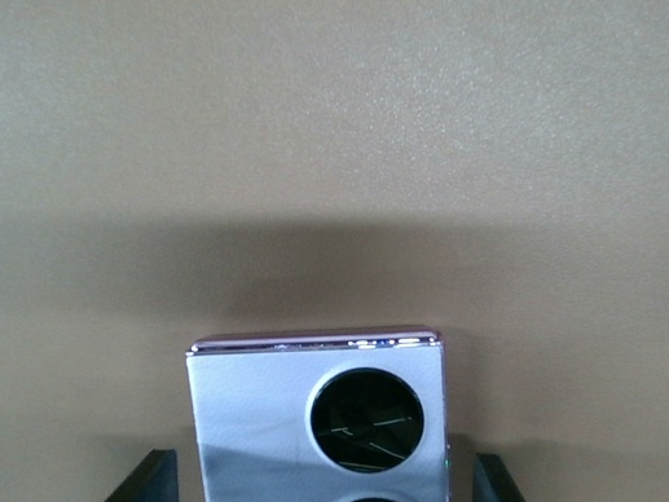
For this image, determine the depth of pixel (577, 274). Answer in a sentence.

From where the picture was taken, pixel (577, 274) is about 14.3 centimeters away.

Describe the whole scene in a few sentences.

A pale, silvery-white device with a pinkish metallic edge and large round black lenses, which looks like a phone, sits at the bottom of the view against a plain beige-brown surface. Dark gripper fingertips are visible on either side of it. Soft, dark shadows spread across the surface around and above the device.

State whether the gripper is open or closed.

Open, with fingers apart

How far is the phone near (317, 465) from where the picture was taken? Answer in a sentence.

The camera is separated from the phone near (317, 465) by 14.2 centimeters.

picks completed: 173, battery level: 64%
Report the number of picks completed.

173 picks have been completed.

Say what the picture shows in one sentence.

The picture shows a pale phone-like device with round black lenses between two dark gripper fingertips, against a plain beige-brown surface.

